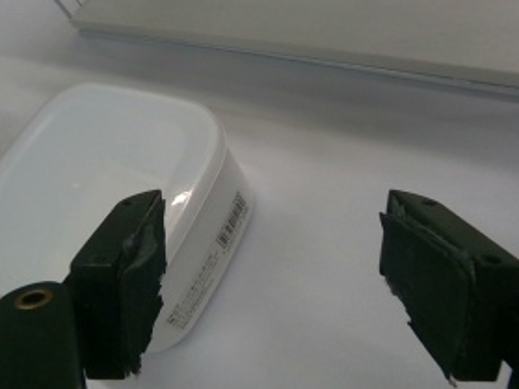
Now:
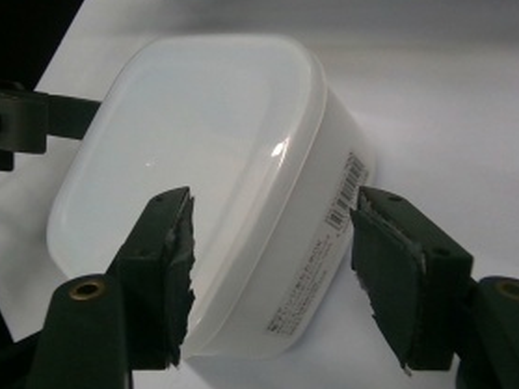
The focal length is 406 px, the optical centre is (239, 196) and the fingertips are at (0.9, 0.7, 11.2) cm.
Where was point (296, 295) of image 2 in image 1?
[190, 295]
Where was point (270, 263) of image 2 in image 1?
[174, 268]
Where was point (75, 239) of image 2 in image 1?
out of view
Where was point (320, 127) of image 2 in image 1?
[220, 172]
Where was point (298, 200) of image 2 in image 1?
[199, 223]
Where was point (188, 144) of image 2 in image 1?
[112, 173]
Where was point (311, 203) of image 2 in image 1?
[208, 227]
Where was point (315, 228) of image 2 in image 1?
[208, 245]
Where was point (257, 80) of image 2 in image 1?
[175, 132]
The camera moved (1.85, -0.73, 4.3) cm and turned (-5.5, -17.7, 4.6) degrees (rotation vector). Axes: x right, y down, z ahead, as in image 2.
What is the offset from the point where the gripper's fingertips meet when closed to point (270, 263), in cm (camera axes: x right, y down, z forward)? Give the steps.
Same point in image 1: (174, 268)
Lens distortion: small
Without the rotation = (174, 268) rotated by (5.5, 17.7, -4.6) degrees = (305, 228)
Parallax in x = 305 - 270 = 35 px
Pixels from centre = 305 - 239 = 66 px
Depth = (focal length * move right - pixels from centre * move ahead) / parallax = (406 * 1.85 - 66 * 4.3) / 35 = (751.1 - 283.8) / 35 = 467.3 / 35 = 13.4 cm
Right of the camera = (x - centre x) * depth / focal length = (270 - 239) * 13.4 / 406 = 1.0 cm
Down from the camera = (y - centre y) * depth / focal length = (263 - 196) * 13.4 / 406 = 2.2 cm
From the fingertips = (right, down, depth) - fingertips = (1.0, 2.2, 13.4) - (0.9, 0.7, 11.2) = (0.1, 1.5, 2.2) cm
If I closed now, would that point be between the fingertips? no
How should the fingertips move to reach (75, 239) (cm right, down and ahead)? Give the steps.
Same point in image 1: out of view, so can't triangulate
Depth ~ 17.2 cm
Right of the camera = (x - centre x) * depth / focal length = (75 - 239) * 17.2 / 406 = -6.9 cm
Down from the camera = (y - centre y) * depth / focal length = (239 - 196) * 17.2 / 406 = 1.8 cm
From the fingertips = (right, down, depth) - fingertips = (-6.9, 1.8, 17.2) - (0.9, 0.7, 11.2) = (-7.8, 1.1, 6.0) cm
If I closed now, would that point be between the fingertips? no
